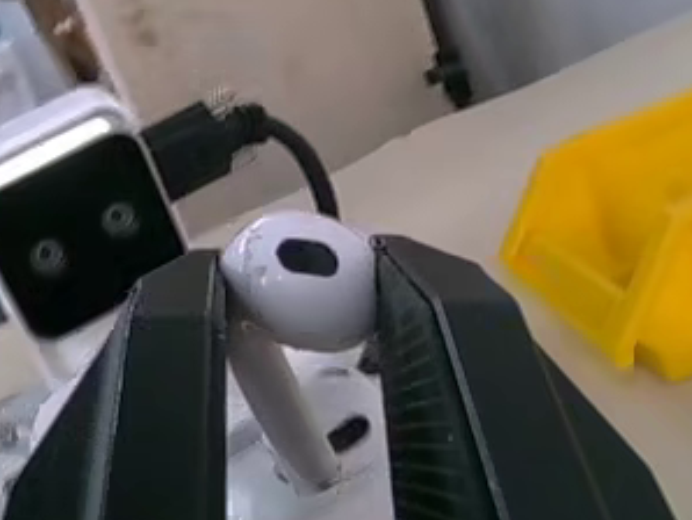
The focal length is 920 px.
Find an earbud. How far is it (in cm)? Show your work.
Pixel: (300, 270)
Edges: (298, 212), (298, 347)
Apparent span = 347 - 212 = 135 px
Actual span ≈ 1.6 cm
Depth = focal length * actual span / apparent span = 920 * 1.6 / 135 = 10.9 cm
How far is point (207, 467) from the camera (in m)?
0.064
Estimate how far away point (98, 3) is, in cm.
97.0
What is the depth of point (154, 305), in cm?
8.0
